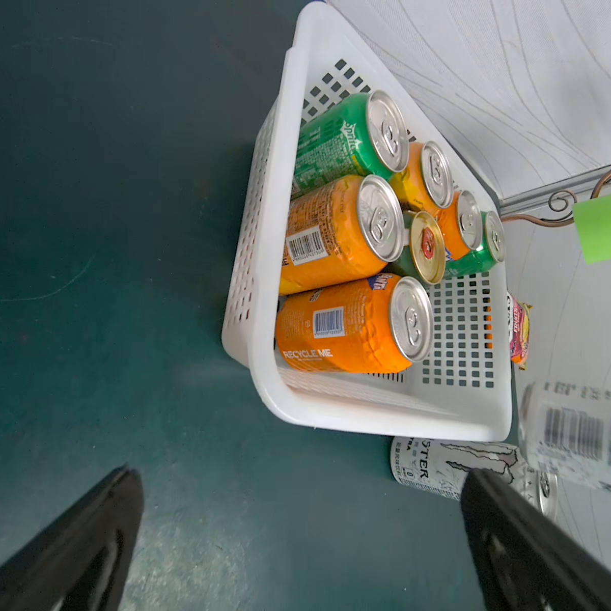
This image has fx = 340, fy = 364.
Do we move right or left to line up with the white perforated basket at (448,399)?
right
Left/right offset of the green can at (354,141) with respect to the end effector? (Unit: cm)
right 3.4 centimetres
How far is the orange can at (354,327) from my fingertips? (Unit: cm)
about 13.6 centimetres
Work out how far the green can at (354,141) is from the camera's viewpoint. (Unit: cm)
about 22.7 centimetres
How big a vertical shift, in the gripper's frame, aims the gripper at the green can at (354,141)? (Unit: cm)
up 7.1 centimetres
